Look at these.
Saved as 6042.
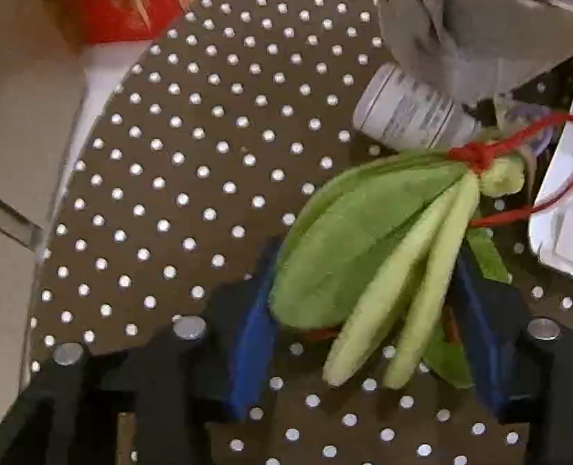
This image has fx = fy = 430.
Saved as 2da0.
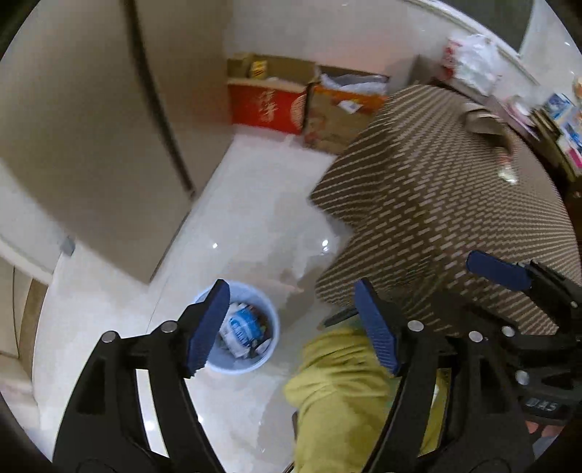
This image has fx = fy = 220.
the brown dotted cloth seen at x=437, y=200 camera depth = 17 centimeters
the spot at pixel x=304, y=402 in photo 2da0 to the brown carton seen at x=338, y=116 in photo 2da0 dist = 106 centimeters
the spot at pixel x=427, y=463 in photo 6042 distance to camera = 11 centimeters
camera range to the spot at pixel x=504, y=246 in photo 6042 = 13 centimeters
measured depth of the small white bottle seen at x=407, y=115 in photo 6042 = 12 centimeters
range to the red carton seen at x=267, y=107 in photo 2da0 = 110 centimeters
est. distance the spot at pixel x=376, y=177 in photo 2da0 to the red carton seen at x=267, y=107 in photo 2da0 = 105 centimeters
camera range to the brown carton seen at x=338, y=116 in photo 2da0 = 95 centimeters
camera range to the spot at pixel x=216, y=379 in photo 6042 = 8 centimeters
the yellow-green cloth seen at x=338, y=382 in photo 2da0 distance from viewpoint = 27 centimeters
